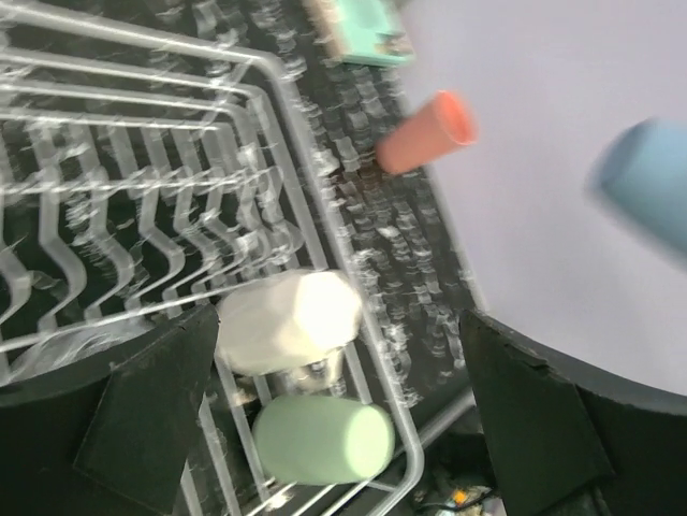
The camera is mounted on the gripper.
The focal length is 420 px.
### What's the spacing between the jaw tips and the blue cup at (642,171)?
about 210 millimeters

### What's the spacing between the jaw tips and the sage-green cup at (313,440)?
about 209 millimeters

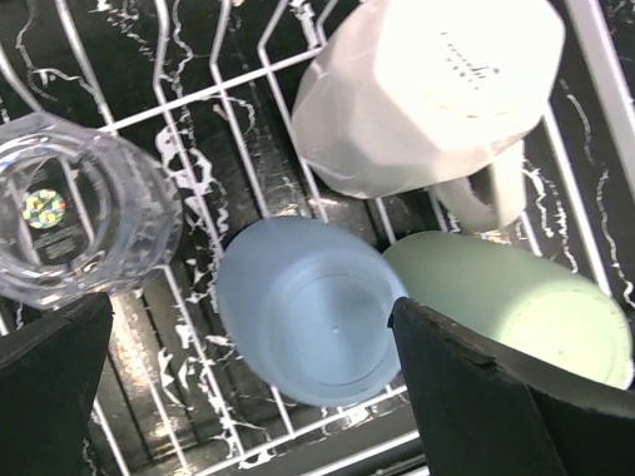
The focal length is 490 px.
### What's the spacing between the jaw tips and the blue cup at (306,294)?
about 19 millimeters

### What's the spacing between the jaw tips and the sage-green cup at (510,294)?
about 91 millimeters

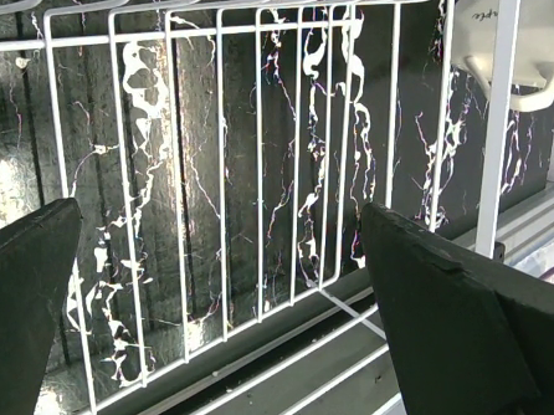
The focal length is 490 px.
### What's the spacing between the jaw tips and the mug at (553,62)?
about 312 millimeters

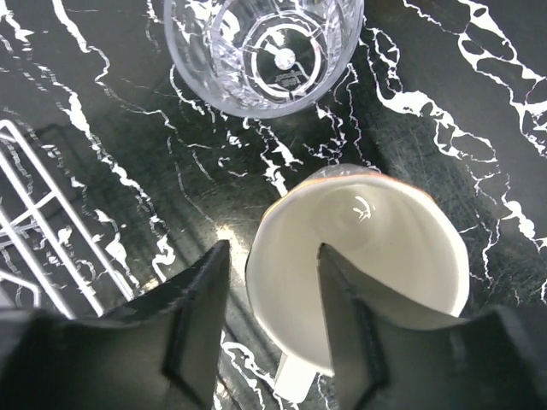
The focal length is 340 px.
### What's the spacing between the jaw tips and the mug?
about 92 millimeters

